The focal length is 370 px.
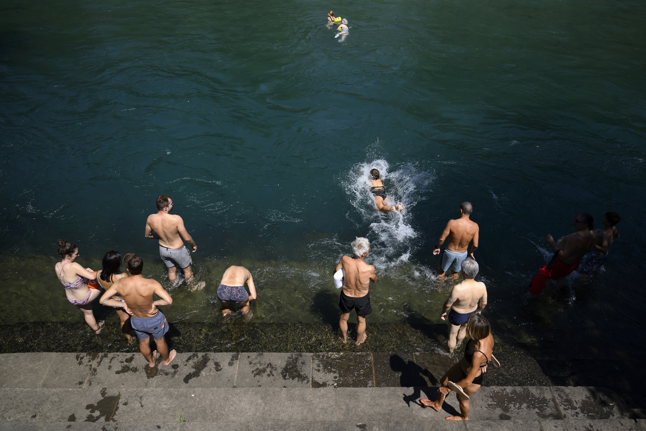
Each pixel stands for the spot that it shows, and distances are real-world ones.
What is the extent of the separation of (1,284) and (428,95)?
1462 cm

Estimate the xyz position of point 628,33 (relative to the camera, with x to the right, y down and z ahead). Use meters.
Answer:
(17.09, -10.19, 20.48)

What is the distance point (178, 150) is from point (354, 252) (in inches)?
350

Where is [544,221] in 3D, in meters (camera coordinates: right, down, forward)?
(5.74, 0.15, 9.48)

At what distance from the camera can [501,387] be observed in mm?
5082

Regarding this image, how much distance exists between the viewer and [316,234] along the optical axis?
9133 mm

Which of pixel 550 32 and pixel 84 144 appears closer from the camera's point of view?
pixel 84 144

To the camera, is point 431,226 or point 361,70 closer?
point 431,226

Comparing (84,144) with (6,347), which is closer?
(6,347)

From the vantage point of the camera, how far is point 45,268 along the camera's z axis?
7766mm

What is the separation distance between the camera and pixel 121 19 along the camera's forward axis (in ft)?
70.1

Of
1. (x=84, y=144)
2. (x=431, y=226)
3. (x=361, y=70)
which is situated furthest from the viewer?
(x=361, y=70)

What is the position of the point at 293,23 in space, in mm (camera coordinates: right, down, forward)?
(-1718, -11172, 21297)

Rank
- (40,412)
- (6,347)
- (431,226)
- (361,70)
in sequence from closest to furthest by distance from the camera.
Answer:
1. (40,412)
2. (6,347)
3. (431,226)
4. (361,70)

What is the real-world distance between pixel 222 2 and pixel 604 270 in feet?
86.2

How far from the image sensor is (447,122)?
1337 centimetres

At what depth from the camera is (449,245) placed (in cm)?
691

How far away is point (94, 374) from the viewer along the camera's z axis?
520 centimetres

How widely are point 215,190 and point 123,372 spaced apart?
241 inches

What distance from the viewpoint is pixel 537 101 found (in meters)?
14.4

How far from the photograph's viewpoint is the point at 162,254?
6.89m

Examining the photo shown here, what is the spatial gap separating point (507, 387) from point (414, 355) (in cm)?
128

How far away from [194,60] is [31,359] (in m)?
15.2
